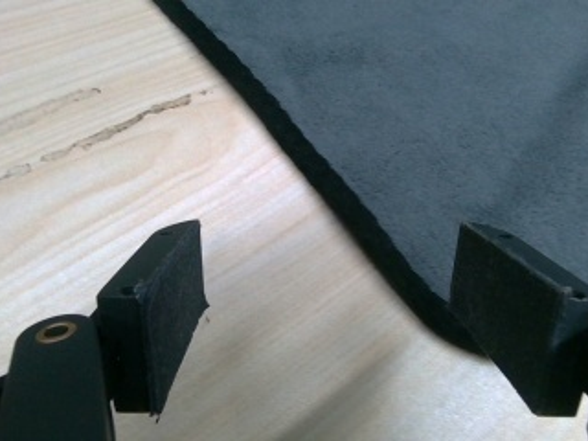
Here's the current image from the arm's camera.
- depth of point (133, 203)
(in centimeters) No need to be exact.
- 14 centimeters
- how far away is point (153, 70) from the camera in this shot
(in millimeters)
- 171 millimeters
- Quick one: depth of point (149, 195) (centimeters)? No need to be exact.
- 14 centimeters
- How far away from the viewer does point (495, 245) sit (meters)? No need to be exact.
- 0.08 meters
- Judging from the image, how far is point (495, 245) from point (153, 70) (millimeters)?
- 152 millimeters
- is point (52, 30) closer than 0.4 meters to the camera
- yes
